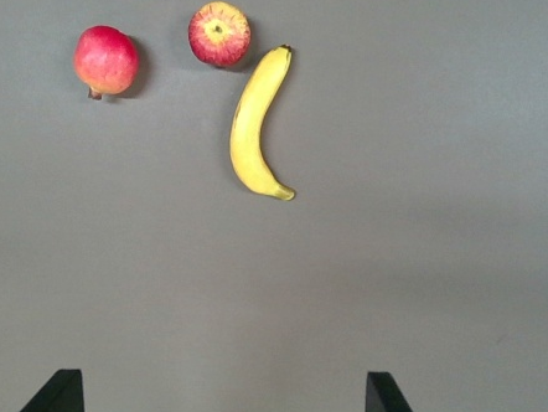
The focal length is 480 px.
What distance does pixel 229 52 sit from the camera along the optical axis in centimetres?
56.1

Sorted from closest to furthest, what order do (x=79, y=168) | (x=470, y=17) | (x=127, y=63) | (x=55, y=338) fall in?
(x=127, y=63) → (x=470, y=17) → (x=79, y=168) → (x=55, y=338)

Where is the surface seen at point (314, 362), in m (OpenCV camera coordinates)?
(0.057, 0.224, 0.683)

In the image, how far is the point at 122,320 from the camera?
2.236ft

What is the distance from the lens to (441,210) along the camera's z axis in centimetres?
64.2

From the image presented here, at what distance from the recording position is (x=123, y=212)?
0.66m

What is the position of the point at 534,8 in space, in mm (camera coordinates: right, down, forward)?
(318, -241, 600)

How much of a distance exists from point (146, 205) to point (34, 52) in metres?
0.25

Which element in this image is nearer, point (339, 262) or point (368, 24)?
point (368, 24)

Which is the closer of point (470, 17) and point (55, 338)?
point (470, 17)

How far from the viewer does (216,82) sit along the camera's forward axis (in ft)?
2.05

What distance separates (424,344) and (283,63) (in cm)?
42.4

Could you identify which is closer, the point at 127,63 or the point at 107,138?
the point at 127,63

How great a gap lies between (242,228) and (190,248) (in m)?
0.08

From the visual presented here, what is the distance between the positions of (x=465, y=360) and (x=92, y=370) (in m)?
0.54

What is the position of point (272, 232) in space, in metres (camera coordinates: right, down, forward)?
(-0.003, 0.036, 0.655)

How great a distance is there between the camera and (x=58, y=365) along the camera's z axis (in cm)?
69.6

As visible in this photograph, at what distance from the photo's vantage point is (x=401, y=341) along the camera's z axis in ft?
2.21

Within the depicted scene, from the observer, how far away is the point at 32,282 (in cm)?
67.6

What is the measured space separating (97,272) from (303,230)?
29.7 centimetres

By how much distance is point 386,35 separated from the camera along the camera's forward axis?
1.999 ft

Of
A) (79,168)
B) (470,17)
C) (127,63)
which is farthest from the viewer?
(79,168)

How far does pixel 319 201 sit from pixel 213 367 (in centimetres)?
28.5
